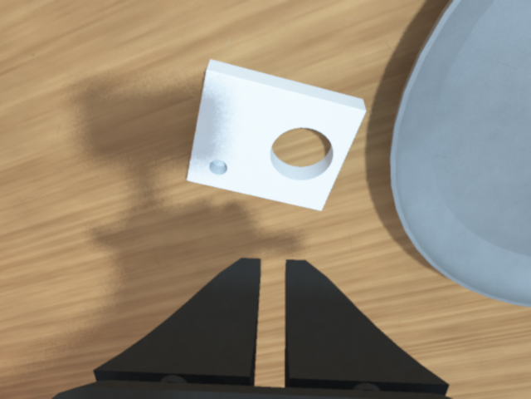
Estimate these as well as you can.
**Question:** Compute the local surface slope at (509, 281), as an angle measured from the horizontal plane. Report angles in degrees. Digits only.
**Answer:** 42

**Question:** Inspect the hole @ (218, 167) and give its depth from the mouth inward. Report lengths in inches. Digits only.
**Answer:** 0.4

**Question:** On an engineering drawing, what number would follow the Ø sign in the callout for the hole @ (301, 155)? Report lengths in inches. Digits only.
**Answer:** 1.4

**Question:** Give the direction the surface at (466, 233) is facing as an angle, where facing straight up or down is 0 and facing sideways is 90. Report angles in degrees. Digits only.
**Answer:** 22

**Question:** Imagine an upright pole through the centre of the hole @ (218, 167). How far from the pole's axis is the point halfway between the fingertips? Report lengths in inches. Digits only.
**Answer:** 2.1

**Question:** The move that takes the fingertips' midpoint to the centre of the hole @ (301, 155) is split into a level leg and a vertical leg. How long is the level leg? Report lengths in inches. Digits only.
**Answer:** 1.3

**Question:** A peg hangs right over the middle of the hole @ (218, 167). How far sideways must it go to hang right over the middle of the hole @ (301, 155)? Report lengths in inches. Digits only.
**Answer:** 1.9

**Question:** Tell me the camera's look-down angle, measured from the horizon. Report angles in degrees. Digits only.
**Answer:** 50

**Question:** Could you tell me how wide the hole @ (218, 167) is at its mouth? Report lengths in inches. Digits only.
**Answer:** 0.4

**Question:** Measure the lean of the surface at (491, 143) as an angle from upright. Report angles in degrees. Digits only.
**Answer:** 90

